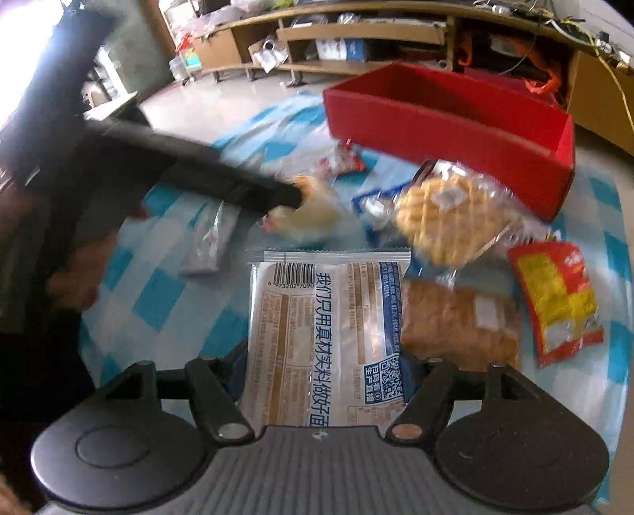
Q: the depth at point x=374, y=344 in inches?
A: About 4.8 inches
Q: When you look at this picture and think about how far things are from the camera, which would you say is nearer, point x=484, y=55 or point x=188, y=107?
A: Point x=484, y=55
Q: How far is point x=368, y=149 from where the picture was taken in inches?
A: About 12.6 inches
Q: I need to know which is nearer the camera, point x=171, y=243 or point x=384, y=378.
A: Point x=384, y=378
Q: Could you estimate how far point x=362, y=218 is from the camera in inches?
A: About 9.9 inches
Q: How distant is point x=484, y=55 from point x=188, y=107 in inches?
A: About 60.8 inches
